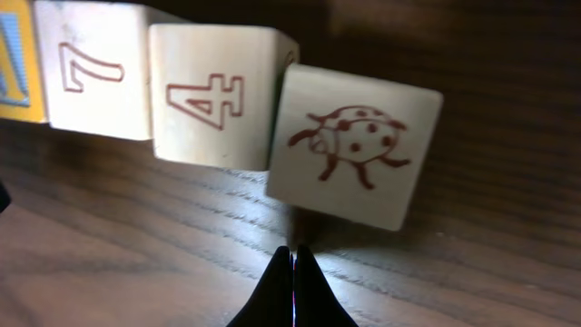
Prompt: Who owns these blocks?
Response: Can't tell from the photo.

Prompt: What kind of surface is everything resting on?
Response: A dark wooden surface.

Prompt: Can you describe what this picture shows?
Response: A row of light-colored blocks, with a 7, a 4 and a ladybug printed in red on them, sits on dark wood beside part of a yellow block, with a dark pointed gripper tip at the bottom.

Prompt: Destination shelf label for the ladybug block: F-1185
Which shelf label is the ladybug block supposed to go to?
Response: F-1185

Prompt: Depth check: which is nearer the camera, point [178, 202] or point [546, 29]?
Response: Point [546, 29].

Prompt: Depth of the ladybug block @ [353, 144] from the viewer? Measure in cm.
Response: 5.9 centimeters.

